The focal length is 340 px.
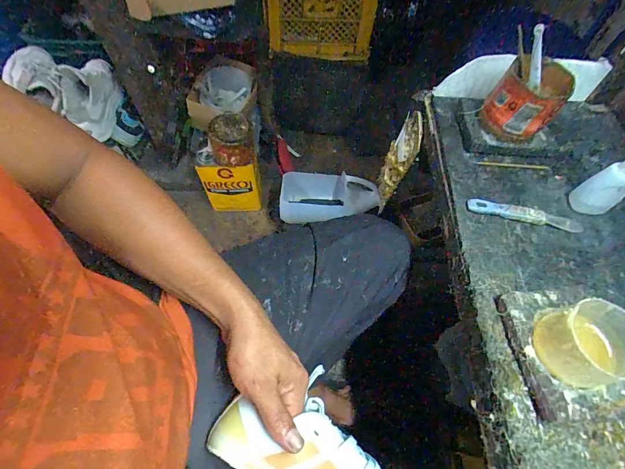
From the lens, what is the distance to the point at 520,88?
39.7 cm

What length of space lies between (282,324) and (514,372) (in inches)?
9.62

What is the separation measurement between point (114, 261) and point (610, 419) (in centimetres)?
48.6

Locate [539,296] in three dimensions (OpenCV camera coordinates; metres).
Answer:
(0.233, 0.064, 0.348)

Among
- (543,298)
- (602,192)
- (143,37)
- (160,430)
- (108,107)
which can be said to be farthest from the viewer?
(108,107)

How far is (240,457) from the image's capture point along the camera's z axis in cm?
29.7

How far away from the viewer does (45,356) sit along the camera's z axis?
0.22 m

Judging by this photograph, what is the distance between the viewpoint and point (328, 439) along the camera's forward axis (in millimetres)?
315

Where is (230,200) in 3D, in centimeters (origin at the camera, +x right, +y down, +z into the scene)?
(-25.2, -10.3, 103.4)

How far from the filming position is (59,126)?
316 mm

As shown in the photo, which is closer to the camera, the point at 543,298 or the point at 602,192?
the point at 543,298

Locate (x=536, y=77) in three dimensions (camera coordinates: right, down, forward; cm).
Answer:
(24.9, -17.5, 37.6)

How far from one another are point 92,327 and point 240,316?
0.12 meters

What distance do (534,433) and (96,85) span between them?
1.20 meters

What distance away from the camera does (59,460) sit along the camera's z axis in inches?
8.12

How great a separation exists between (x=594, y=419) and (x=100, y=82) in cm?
121.8

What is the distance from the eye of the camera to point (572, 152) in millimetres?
460

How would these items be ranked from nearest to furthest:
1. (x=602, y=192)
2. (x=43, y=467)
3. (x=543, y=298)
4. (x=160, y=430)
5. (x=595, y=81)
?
(x=43, y=467) → (x=160, y=430) → (x=543, y=298) → (x=602, y=192) → (x=595, y=81)

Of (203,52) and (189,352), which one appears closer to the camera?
(189,352)

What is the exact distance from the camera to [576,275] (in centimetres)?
37.5

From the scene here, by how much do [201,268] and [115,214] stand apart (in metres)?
0.10

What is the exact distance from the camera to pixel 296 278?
0.44 meters

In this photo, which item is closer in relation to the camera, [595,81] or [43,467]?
[43,467]
